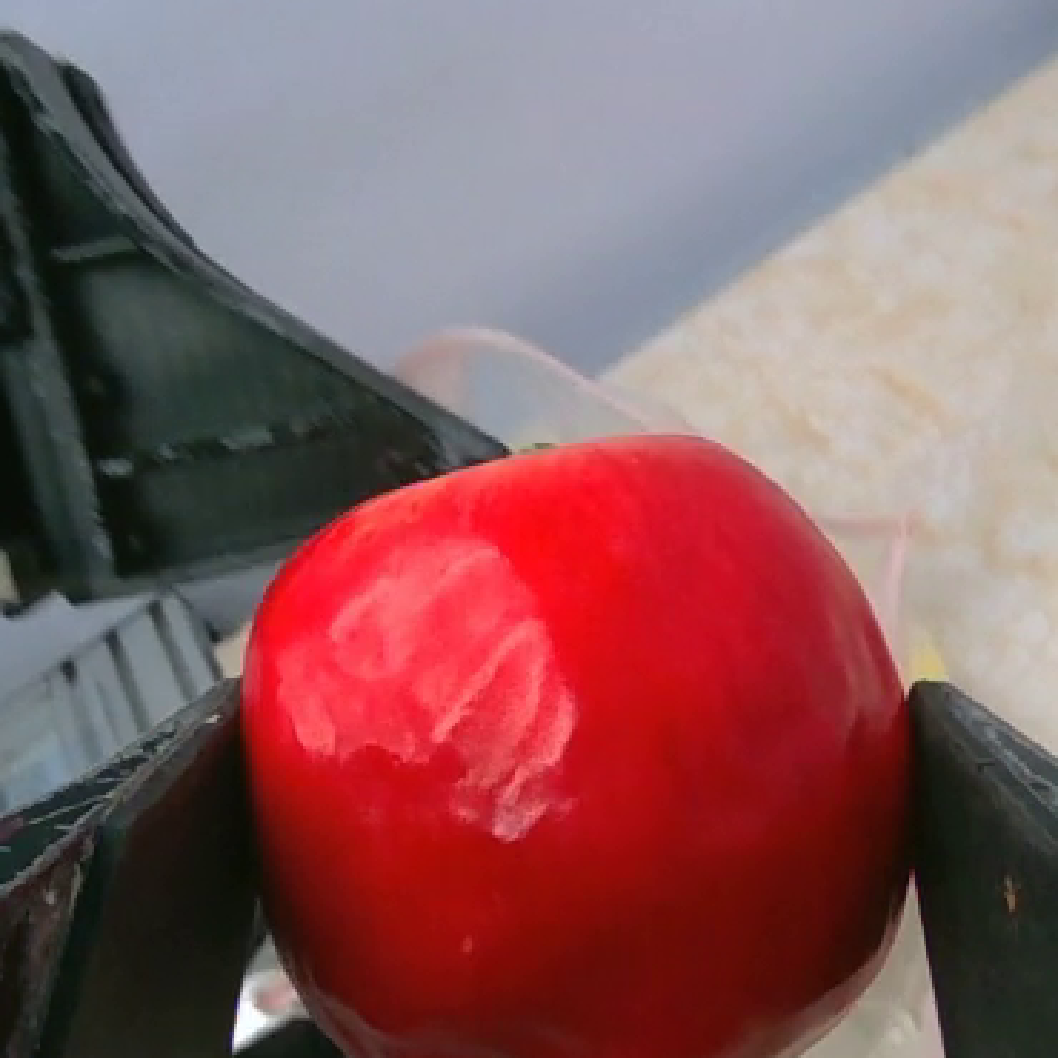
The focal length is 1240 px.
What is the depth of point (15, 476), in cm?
21.7
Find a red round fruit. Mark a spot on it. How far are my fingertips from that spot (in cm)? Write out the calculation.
Where the fingertips would meet: at (596, 714), depth ≈ 14.9 cm
Red round fruit: at (573, 699), depth ≈ 10.9 cm
Ahead = object depth - fingertip depth = 10.9 - 14.9 = -4.0 cm
Right of the fingertips ≈ -0.1 cm
Down from the fingertips ≈ -0.7 cm
Distance = sqrt(ahead^2 + right^2 + down^2) = sqrt((-4.0)^2 + (-0.1)^2 + (-0.7)^2) = 4.1 cm
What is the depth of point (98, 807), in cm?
10.1
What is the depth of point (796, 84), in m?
0.76
